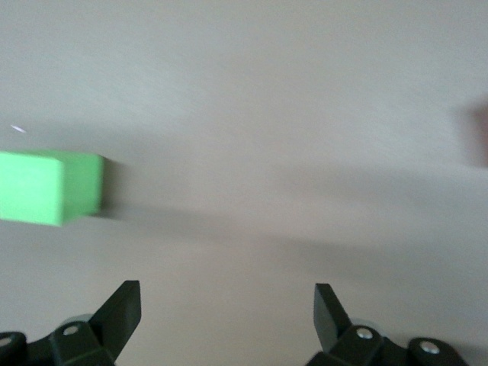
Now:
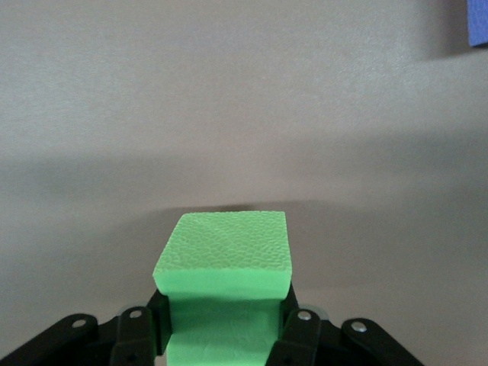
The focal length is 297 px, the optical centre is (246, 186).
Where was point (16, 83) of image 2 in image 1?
[350, 220]
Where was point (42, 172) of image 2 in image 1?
[343, 275]
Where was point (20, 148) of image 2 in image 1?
[335, 258]
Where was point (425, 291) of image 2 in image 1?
out of view
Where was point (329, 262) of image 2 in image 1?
out of view
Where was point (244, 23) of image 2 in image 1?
out of view
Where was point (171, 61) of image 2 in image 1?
[455, 227]
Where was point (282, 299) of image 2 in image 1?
on the gripper
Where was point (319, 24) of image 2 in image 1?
out of view
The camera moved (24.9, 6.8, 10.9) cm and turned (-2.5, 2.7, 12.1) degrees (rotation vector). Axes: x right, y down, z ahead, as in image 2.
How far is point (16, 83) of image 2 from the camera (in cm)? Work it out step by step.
In image 1: (350, 220)
Lens distortion: small
Without the rotation = (350, 220) rotated by (2.5, -2.7, -12.1) degrees = (338, 186)
Parallax in x = 338 - 16 = 322 px
Pixels from centre = 338 - 246 = 92 px
Depth = (focal length * move right - pixels from centre * move ahead) / parallax = (297 * 24.9 - 92 * 10.9) / 322 = (7395.3 - 1002.8) / 322 = 6392.5 / 322 = 19.9 cm
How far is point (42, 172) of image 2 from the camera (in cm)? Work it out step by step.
In image 1: (343, 275)
Lens distortion: small
Without the rotation = (343, 275) rotated by (2.5, -2.7, -12.1) degrees = (342, 240)
Parallax in x = 342 - 42 = 300 px
Pixels from centre = 342 - 246 = 96 px
Depth = (focal length * move right - pixels from centre * move ahead) / parallax = (297 * 24.9 - 96 * 10.9) / 300 = (7395.3 - 1046.4) / 300 = 6348.9 / 300 = 21.2 cm
